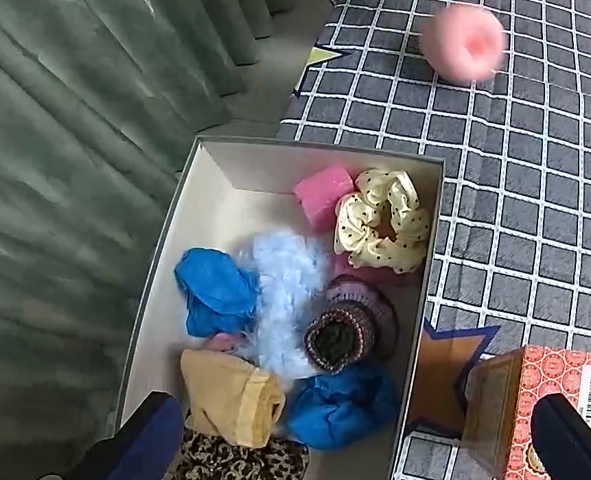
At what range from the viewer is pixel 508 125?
1.279ft

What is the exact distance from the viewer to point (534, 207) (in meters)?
0.356

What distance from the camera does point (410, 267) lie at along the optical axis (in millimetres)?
318

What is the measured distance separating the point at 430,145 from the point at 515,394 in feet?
0.911

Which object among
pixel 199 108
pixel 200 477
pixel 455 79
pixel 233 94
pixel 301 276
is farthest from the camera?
pixel 233 94

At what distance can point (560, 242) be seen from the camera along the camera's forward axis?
1.109ft

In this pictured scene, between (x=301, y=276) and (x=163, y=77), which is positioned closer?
(x=301, y=276)

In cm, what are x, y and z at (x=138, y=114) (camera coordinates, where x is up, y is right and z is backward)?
(27.7, -35.2, -86.4)

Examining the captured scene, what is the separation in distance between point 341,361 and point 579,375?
16.9 centimetres

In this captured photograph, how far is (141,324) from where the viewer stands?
303 mm

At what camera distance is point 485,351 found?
326mm

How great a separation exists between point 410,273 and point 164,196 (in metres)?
0.789

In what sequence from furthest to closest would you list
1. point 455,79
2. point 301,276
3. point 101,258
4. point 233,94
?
point 233,94, point 101,258, point 455,79, point 301,276

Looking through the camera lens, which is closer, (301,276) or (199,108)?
(301,276)

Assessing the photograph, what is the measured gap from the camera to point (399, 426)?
0.767 ft

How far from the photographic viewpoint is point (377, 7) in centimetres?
48.1

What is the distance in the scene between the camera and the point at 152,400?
0.338ft

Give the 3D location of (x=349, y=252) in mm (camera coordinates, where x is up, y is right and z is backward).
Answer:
(-10, 46, -357)

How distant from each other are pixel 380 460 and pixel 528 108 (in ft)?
1.259

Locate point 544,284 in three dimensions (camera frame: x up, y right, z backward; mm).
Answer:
(-38, 221, -329)

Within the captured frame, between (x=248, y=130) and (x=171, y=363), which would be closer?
(x=171, y=363)

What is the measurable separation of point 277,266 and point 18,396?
0.744 m

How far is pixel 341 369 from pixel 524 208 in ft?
0.752
